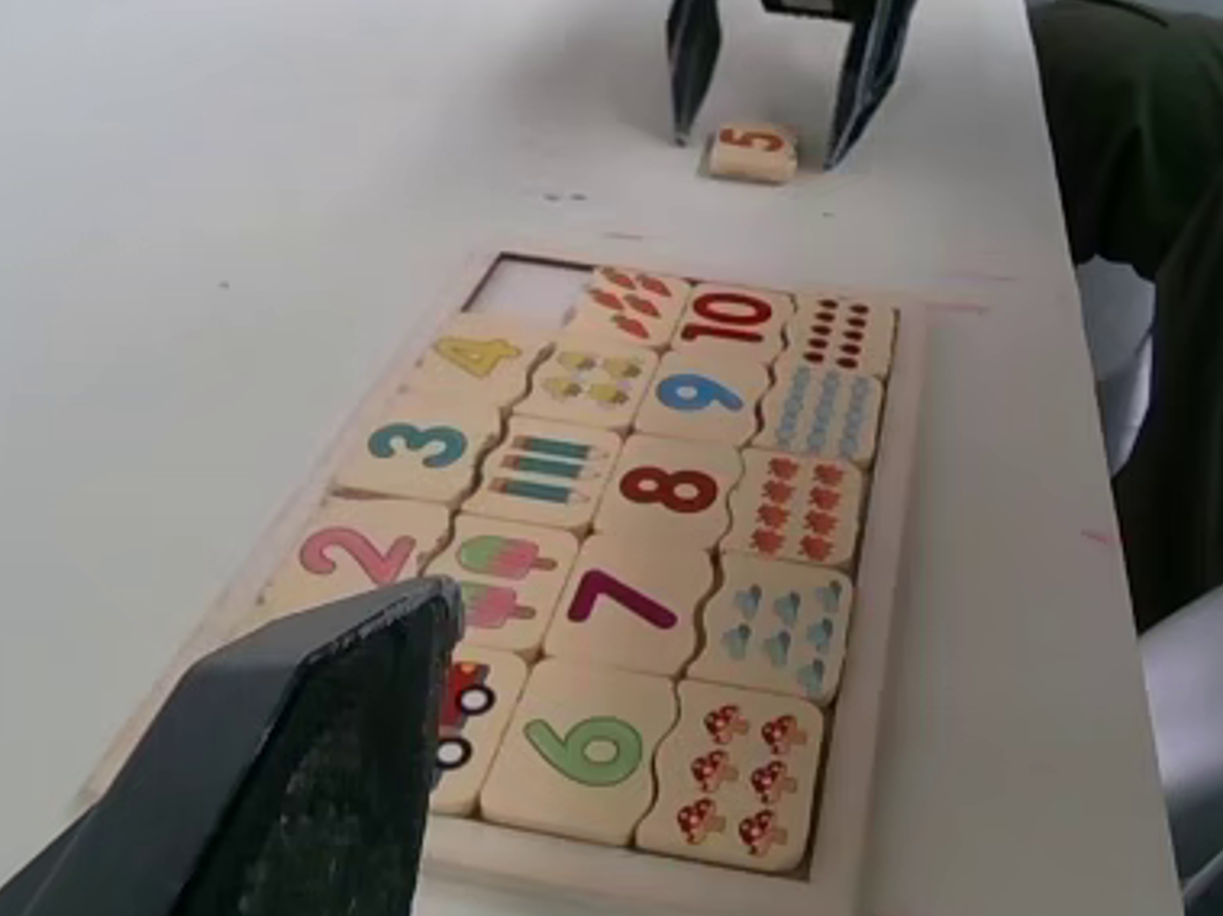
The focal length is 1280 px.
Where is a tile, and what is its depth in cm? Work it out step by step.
Pixel: (572, 772)
Edges: (512, 731), (649, 770)
Size in the image = √((649 - 512)² + (770 - 731)²) = 142 px
Real size ≈ 2.5 cm
Depth = focal length · real size / size in the image = 1280 · 2.5 / 142 = 22.5 cm
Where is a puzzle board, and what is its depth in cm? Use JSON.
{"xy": [653, 466], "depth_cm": 28.9}
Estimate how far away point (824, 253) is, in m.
0.384
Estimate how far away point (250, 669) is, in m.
0.075
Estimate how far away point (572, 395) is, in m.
0.308
